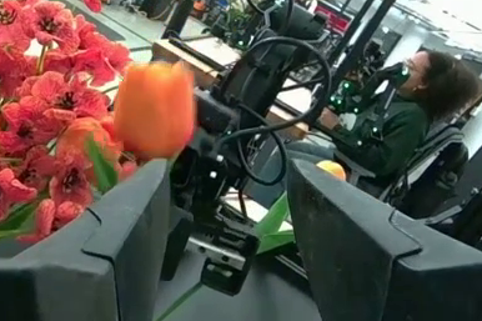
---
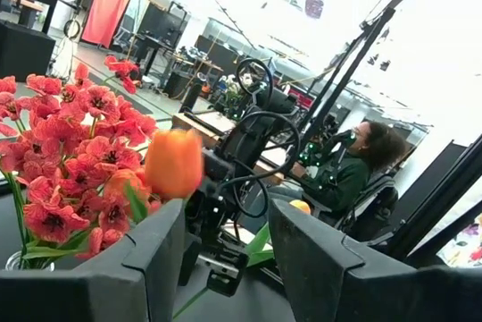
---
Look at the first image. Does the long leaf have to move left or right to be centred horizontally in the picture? Right
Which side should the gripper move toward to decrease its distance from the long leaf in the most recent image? Left
